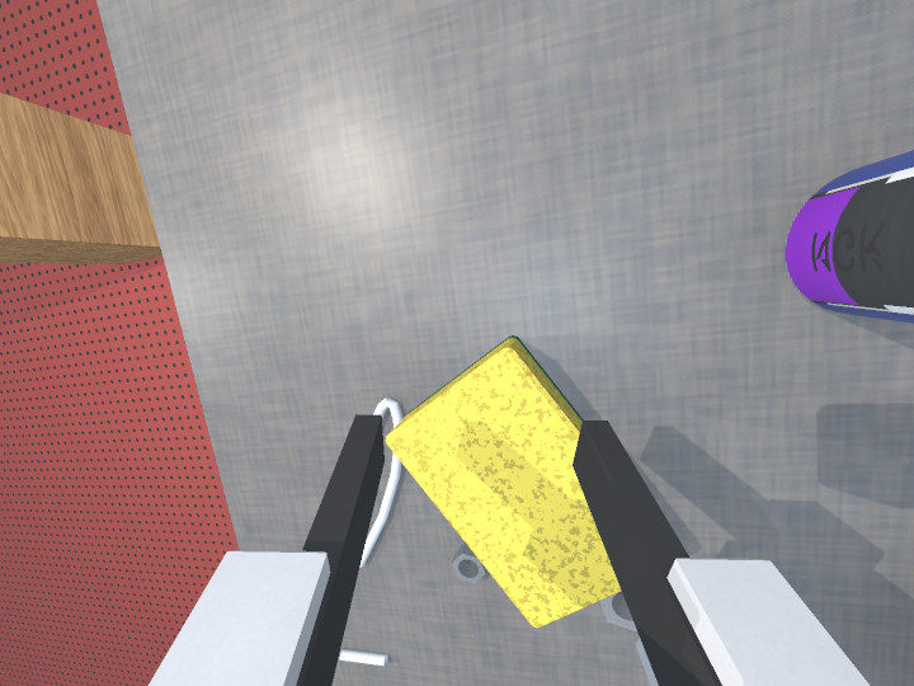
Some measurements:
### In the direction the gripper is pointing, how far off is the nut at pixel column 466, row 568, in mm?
32 mm

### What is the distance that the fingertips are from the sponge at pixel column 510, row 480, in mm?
46 mm

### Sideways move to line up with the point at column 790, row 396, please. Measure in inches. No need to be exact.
right: 5 in

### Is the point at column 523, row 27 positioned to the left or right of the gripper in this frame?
right

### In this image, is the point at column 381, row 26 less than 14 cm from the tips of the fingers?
no

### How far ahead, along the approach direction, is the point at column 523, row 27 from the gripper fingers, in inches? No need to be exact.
4 in

